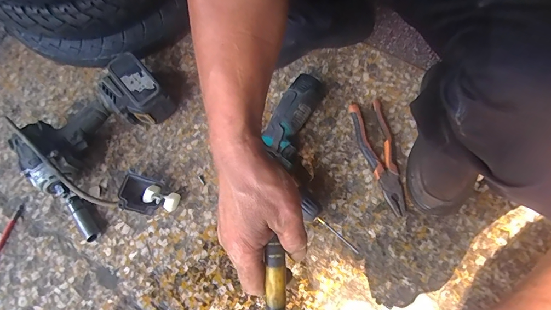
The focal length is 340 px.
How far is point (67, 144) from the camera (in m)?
0.518
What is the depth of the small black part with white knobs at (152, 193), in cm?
53.6
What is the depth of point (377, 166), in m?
0.541
